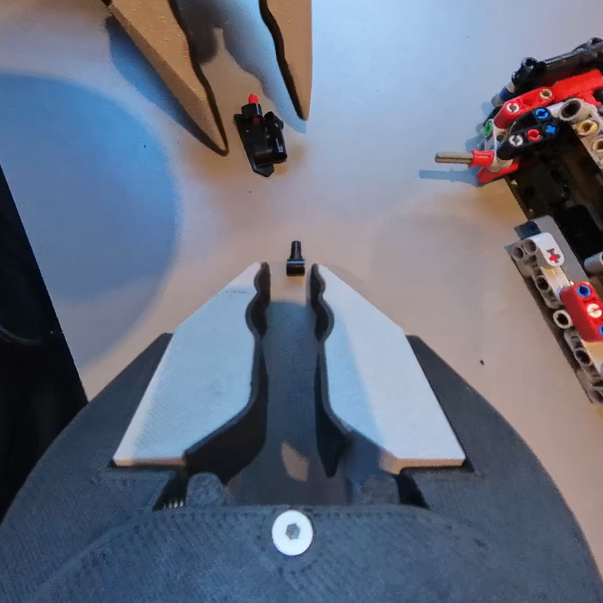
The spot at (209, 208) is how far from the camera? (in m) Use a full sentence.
The estimated depth of the spot at (209, 208) from the camera is 0.164 meters.
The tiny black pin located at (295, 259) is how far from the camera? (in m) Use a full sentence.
The estimated depth of the tiny black pin located at (295, 259) from the camera is 0.153 meters.
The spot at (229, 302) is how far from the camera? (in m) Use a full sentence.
The estimated depth of the spot at (229, 302) from the camera is 0.108 meters.
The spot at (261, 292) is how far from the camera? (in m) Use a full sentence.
The estimated depth of the spot at (261, 292) from the camera is 0.117 meters.
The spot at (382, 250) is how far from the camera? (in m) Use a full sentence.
The estimated depth of the spot at (382, 250) from the camera is 0.159 meters.
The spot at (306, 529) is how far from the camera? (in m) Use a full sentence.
The estimated depth of the spot at (306, 529) from the camera is 0.051 meters.
